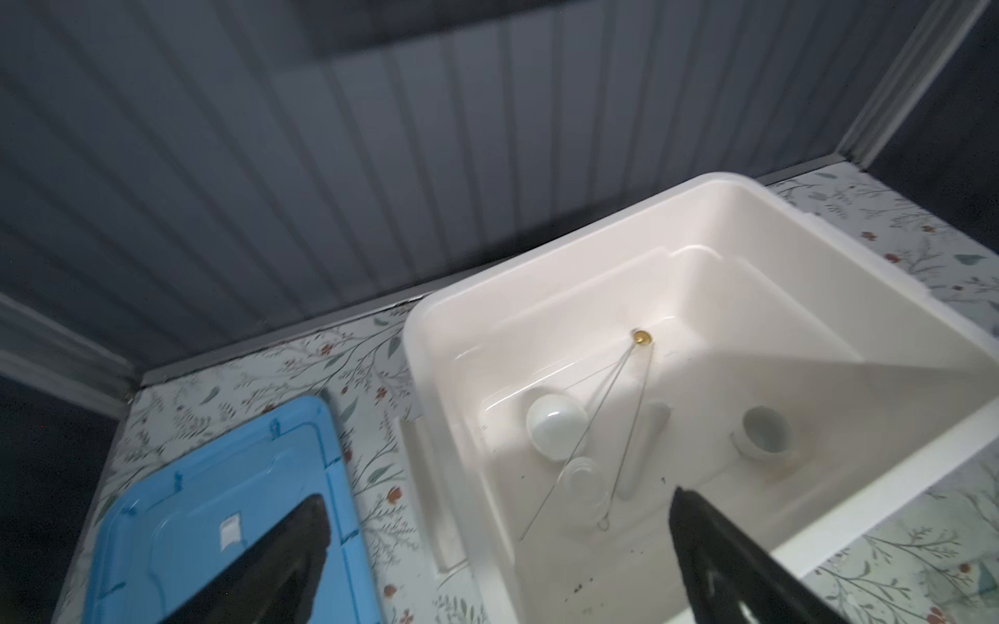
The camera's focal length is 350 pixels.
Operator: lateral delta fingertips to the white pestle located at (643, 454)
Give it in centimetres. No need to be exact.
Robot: right by 15
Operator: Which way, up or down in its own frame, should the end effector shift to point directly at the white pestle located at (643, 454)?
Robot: down
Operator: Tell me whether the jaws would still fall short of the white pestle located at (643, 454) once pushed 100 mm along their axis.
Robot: Yes.
